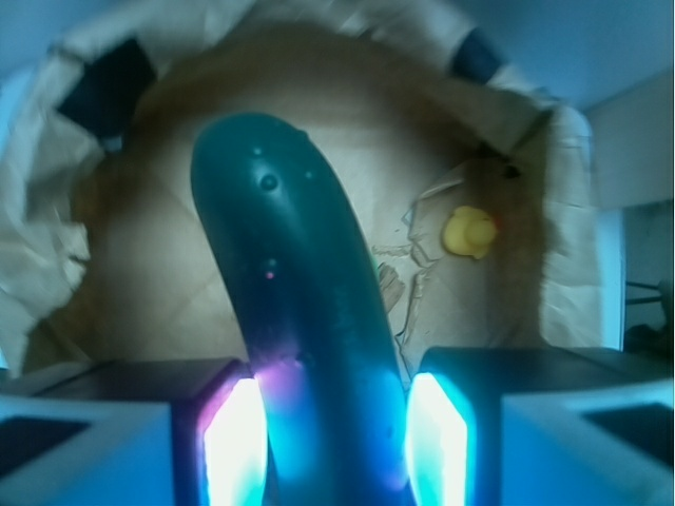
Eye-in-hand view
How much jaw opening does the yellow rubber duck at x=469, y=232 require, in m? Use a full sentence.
The true width of the yellow rubber duck at x=469, y=232 is 0.03 meters.
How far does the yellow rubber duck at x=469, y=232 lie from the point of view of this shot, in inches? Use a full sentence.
Relative to the camera, the yellow rubber duck at x=469, y=232 sits at a depth of 9 inches.
